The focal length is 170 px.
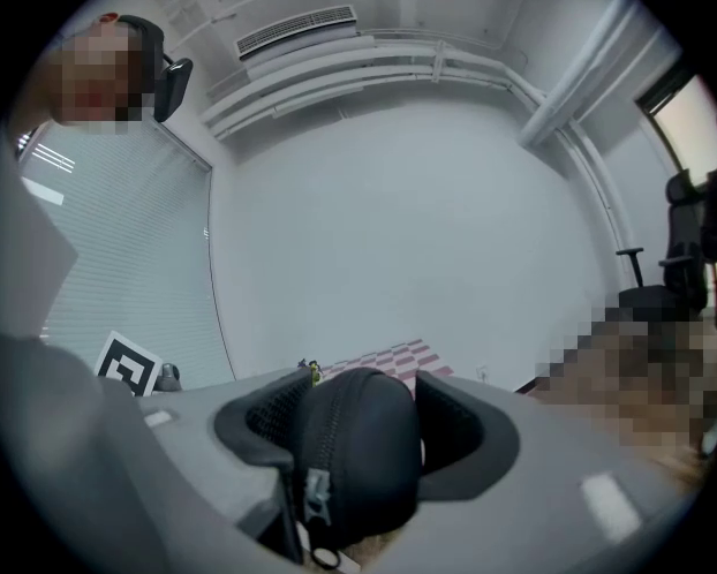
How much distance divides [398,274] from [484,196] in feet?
2.946

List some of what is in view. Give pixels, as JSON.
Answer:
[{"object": "black zipped case", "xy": [353, 451]}]

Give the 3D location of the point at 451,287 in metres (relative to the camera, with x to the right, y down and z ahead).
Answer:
(0.566, 0.004, 0.986)

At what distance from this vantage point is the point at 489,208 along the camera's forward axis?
3.291 feet

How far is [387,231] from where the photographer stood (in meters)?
1.056

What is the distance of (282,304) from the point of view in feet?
3.548

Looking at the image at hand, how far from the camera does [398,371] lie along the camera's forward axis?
0.607 m

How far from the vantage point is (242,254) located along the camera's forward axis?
1129mm

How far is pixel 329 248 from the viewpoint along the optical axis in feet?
3.551

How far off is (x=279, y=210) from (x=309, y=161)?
0.460m

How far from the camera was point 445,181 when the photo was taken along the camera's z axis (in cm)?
105.0

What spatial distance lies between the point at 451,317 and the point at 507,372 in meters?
0.614

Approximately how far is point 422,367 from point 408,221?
2.811ft

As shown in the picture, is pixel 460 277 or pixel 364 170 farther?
pixel 364 170

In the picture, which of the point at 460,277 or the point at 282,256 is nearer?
the point at 460,277

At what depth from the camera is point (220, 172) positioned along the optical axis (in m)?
1.023

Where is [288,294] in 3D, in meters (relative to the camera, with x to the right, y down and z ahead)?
(-0.450, 0.049, 1.083)
